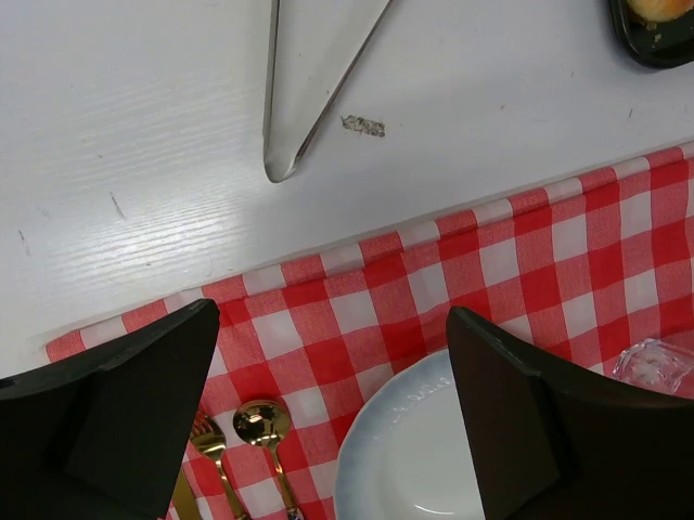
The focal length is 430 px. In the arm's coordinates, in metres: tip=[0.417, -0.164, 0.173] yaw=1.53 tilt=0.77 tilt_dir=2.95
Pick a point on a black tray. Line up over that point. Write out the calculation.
Black tray: pixel (666, 46)
Going straight down, the gripper lands at: (307, 261)
Error right in the image ~ 0.264 m
Error up in the image ~ 0.158 m
Image right, in the arm's axes = (cos(yaw), sin(yaw)) = (cos(1.53), sin(1.53)) = (0.041, 0.999)
Image up, in the arm's axes = (-sin(yaw), cos(yaw)) = (-0.999, 0.041)
Move = error right * image right + error up * image up = 0.264 * (0.041, 0.999) + 0.158 * (-0.999, 0.041) = (-0.147, 0.270) m
New position = tip + move = (0.417, -0.164) + (-0.147, 0.270) = (0.270, 0.106) m
Length of the move = sqrt((-0.147)**2 + 0.270**2) = 0.307 m
Lined up before the move (within 0.02 m)? 0.307 >= 0.02, so no
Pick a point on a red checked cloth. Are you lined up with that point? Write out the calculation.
Red checked cloth: pixel (577, 262)
Going straight down, the gripper lands at: (307, 261)
Error right in the image ~ 0.202 m
Error up in the image ~ -0.002 m
Image right, in the arm's axes = (cos(yaw), sin(yaw)) = (cos(1.53), sin(1.53)) = (0.041, 0.999)
Image up, in the arm's axes = (-sin(yaw), cos(yaw)) = (-0.999, 0.041)
Move = error right * image right + error up * image up = 0.202 * (0.041, 0.999) + (-0.002) * (-0.999, 0.041) = (0.010, 0.202) m
New position = tip + move = (0.417, -0.164) + (0.010, 0.202) = (0.427, 0.038) m
Length of the move = sqrt(0.010**2 + 0.202**2) = 0.202 m
Lined up (within 0.02 m)? 0.202 >= 0.02, so no
